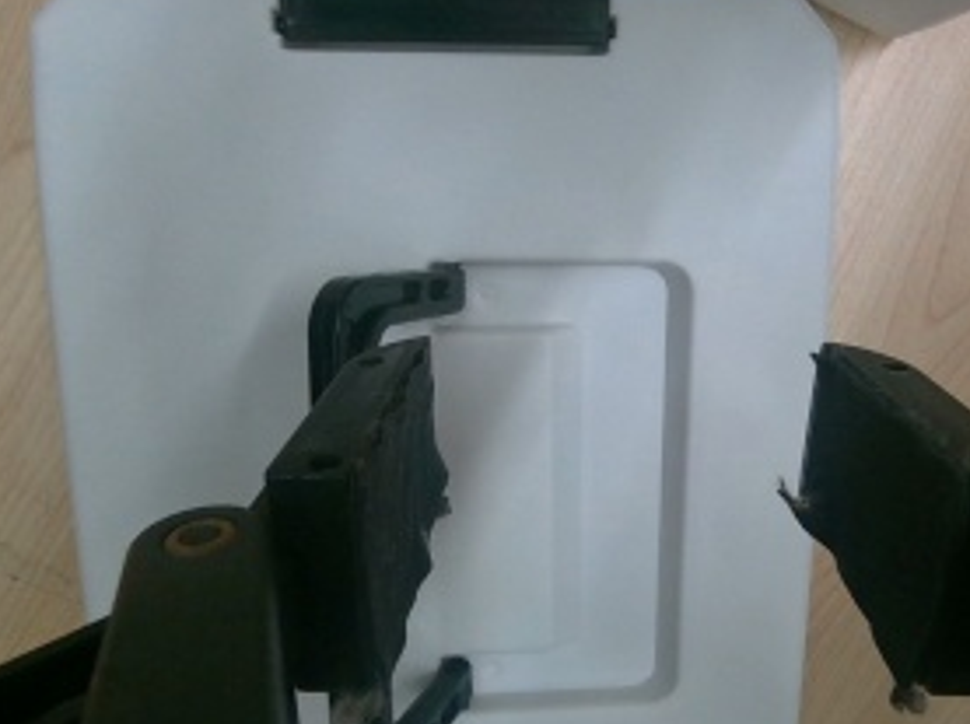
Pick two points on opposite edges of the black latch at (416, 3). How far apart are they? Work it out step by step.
Actual size ≈ 6.8 cm
Endpoints: (281, 3), (607, 3)
Size in pixels = 607 - 281 = 326 px
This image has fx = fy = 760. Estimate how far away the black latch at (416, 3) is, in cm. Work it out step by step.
Depth = focal length × actual size / size in pixels = 760 × 6.8 / 326 = 15.9 cm
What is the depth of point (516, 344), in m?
0.178
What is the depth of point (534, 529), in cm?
18.7
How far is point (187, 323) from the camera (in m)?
0.169
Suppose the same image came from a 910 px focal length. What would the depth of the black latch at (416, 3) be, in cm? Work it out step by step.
Depth = focal length × actual size / size in pixels = 910 × 6.8 / 326 = 19.0 cm
